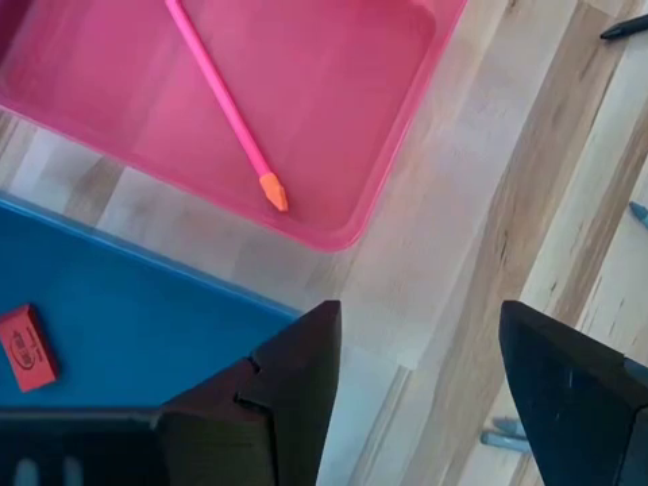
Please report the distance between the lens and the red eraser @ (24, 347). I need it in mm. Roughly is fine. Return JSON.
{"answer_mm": 260}
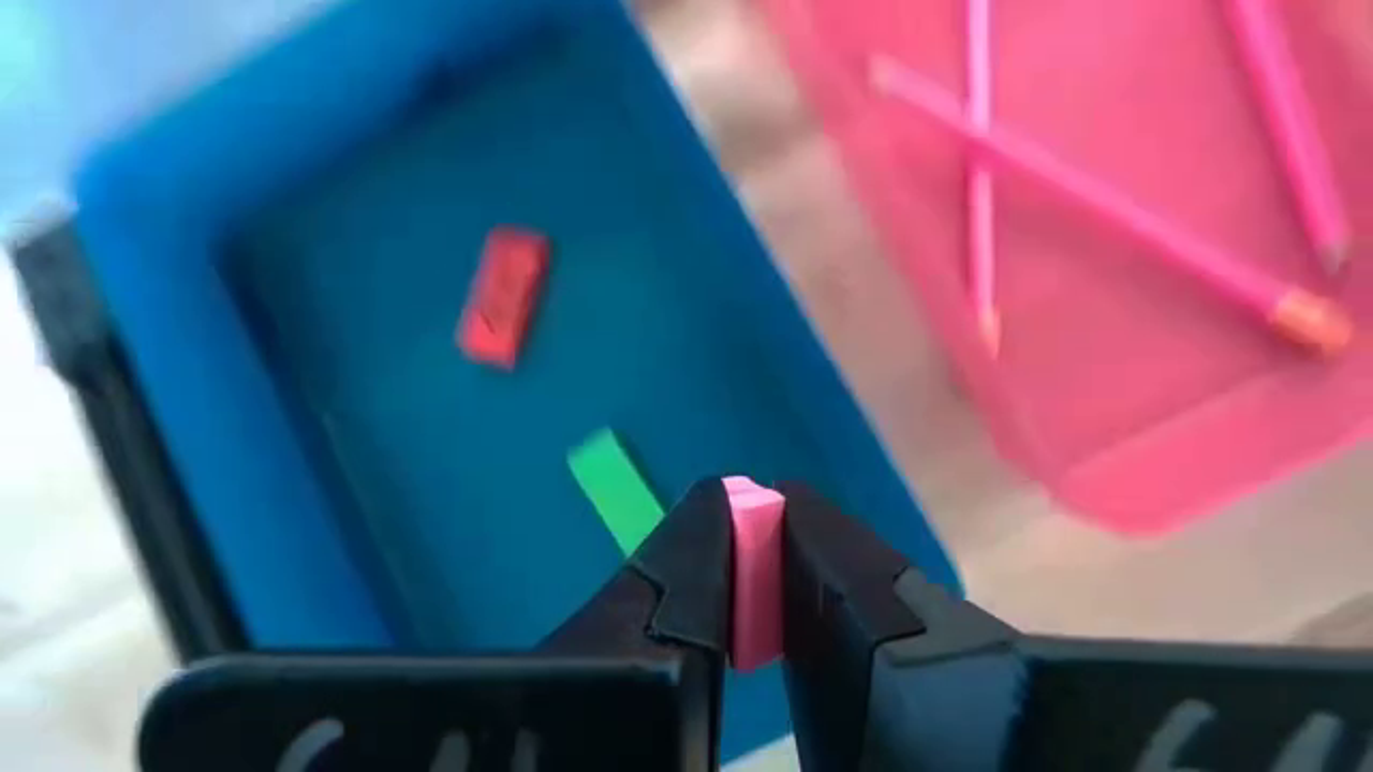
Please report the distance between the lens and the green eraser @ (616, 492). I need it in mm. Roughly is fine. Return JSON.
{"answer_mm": 253}
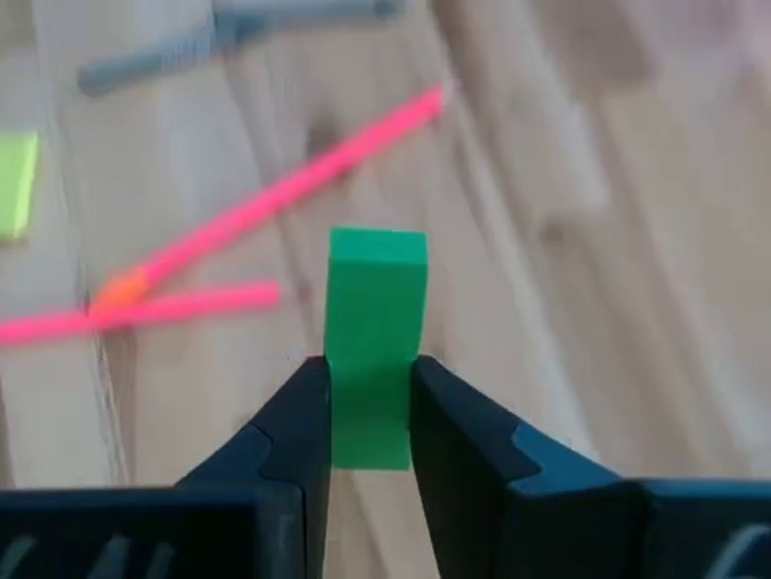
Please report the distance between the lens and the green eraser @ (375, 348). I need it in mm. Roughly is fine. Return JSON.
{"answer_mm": 99}
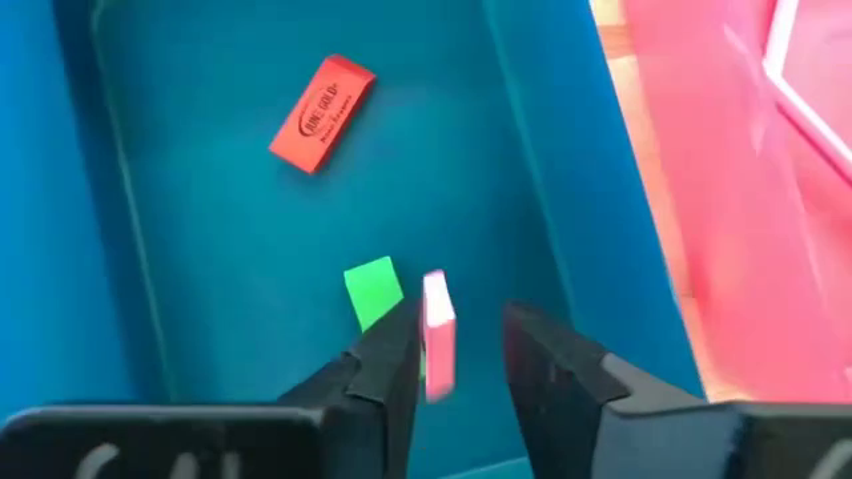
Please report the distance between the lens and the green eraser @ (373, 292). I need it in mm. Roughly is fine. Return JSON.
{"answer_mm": 172}
